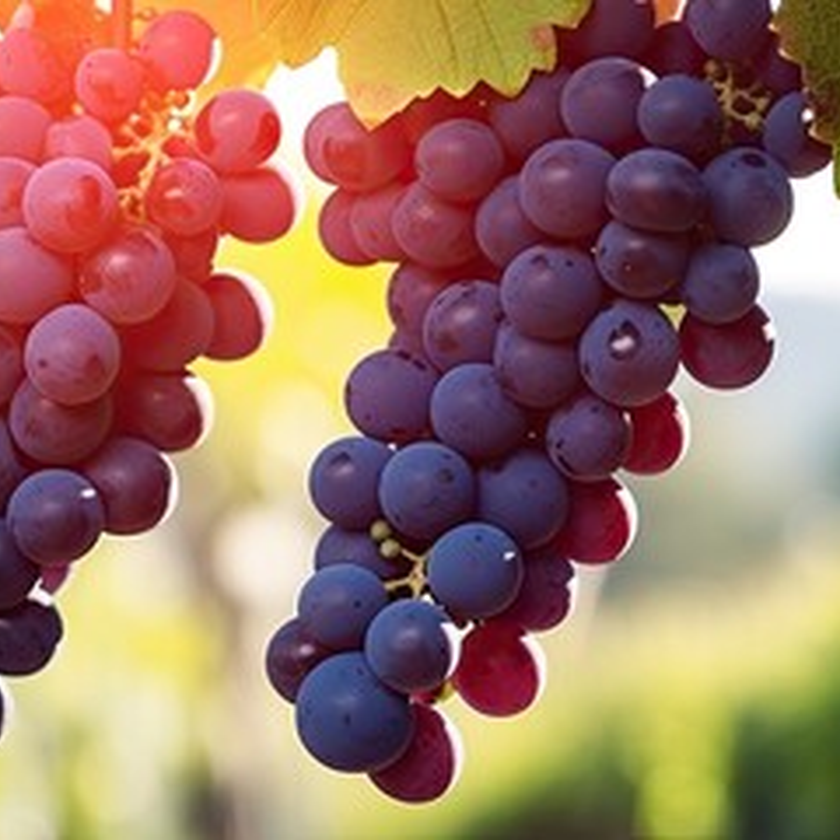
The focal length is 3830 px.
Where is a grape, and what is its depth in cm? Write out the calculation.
Location: (351, 715)
Edges: (309, 673), (393, 757)
Span in the image = sqrt((393 - 309)^2 + (757 - 673)^2) = 119 px
True span: about 1.7 cm
Distance = focal length * true span / span in the image = 3830 * 1.7 / 119 = 54.7 cm
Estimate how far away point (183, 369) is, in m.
0.598
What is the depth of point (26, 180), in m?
0.576
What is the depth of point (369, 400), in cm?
57.6
